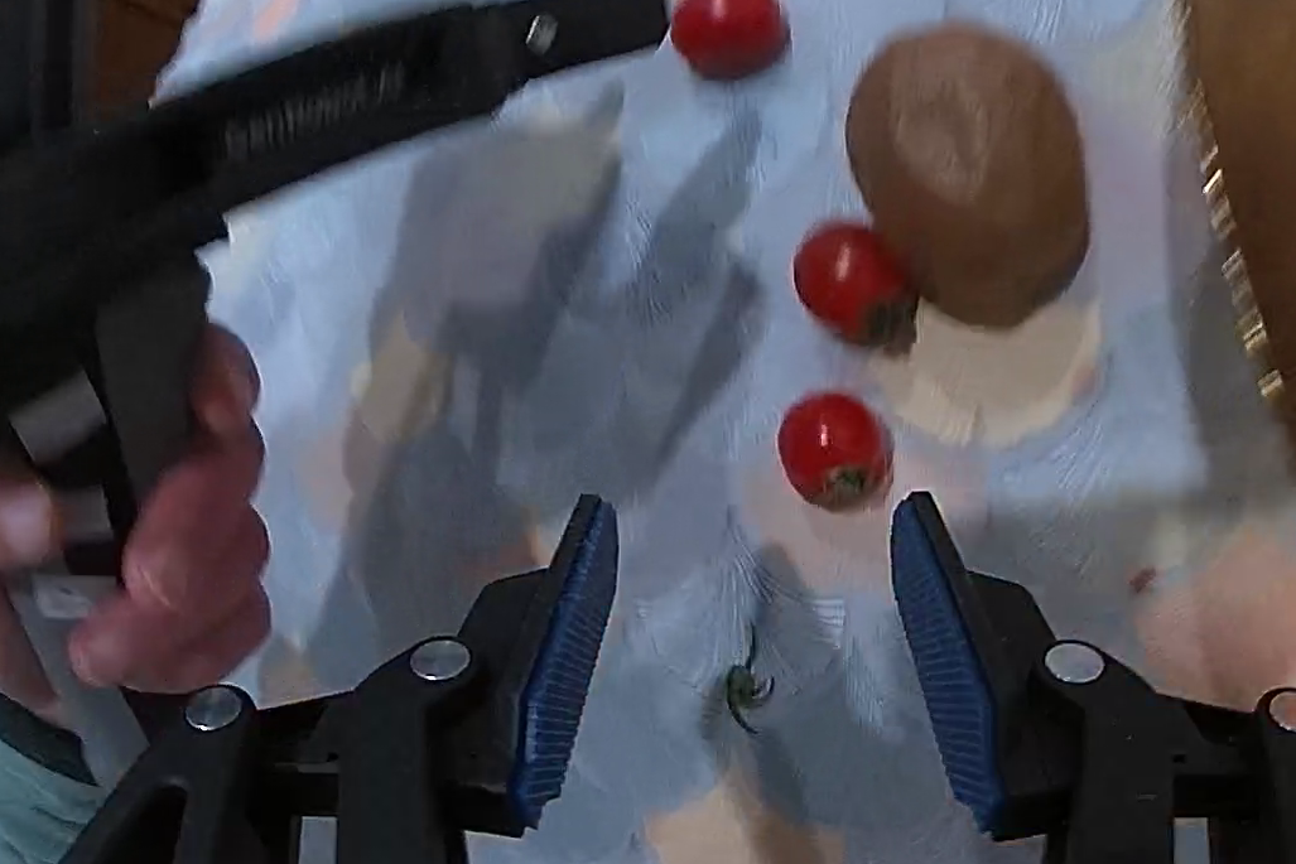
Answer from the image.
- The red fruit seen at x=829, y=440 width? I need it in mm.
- About 24 millimeters across.
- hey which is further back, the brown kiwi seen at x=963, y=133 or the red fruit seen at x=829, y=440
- The red fruit is deeper.
